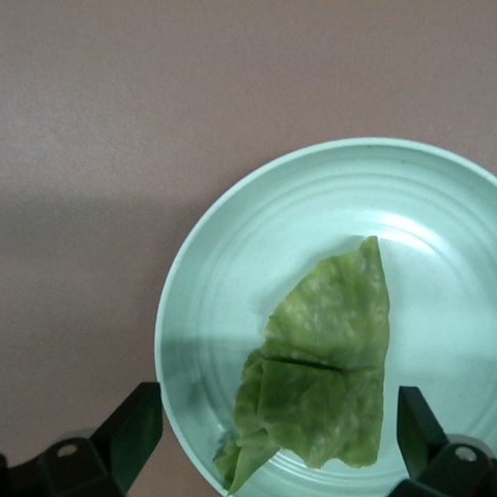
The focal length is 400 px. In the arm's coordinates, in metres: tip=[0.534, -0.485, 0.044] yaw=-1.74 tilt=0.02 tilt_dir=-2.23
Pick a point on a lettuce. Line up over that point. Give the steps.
Lettuce: at (323, 367)
Where the gripper would land: (283, 377)
Offset right in the image: about 0.020 m
Offset up in the image: about 0.002 m
Image right, in the arm's axes = (cos(yaw), sin(yaw)) = (cos(-1.74), sin(-1.74)) = (-0.168, -0.986)
Image up, in the arm's axes = (-sin(yaw), cos(yaw)) = (0.986, -0.168)
Move = offset right * image right + offset up * image up = 0.020 * (-0.168, -0.986) + 0.002 * (0.986, -0.168) = (-0.001, -0.020) m
New position = tip + move = (0.534, -0.485) + (-0.001, -0.020) = (0.533, -0.505) m
Length of the move = sqrt((-0.001)^2 + (-0.020)^2) = 0.02002 m
Already lined up (within 0.02 m)? 0.02002 >= 0.02, so no
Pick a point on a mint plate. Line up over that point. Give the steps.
Mint plate: at (489, 312)
Where the gripper would land: (283, 377)
Offset right in the image: about 0.105 m
Offset up in the image: about 0.026 m
Image right, in the arm's axes = (cos(yaw), sin(yaw)) = (cos(-1.74), sin(-1.74)) = (-0.168, -0.986)
Image up, in the arm's axes = (-sin(yaw), cos(yaw)) = (0.986, -0.168)
Move = offset right * image right + offset up * image up = 0.105 * (-0.168, -0.986) + 0.026 * (0.986, -0.168) = (0.008, -0.108) m
New position = tip + move = (0.534, -0.485) + (0.008, -0.108) = (0.542, -0.593) m
Length of the move = sqrt(0.008^2 + (-0.108)^2) = 0.108 m
Already lined up (within 0.02 m)? 0.108 >= 0.02, so no
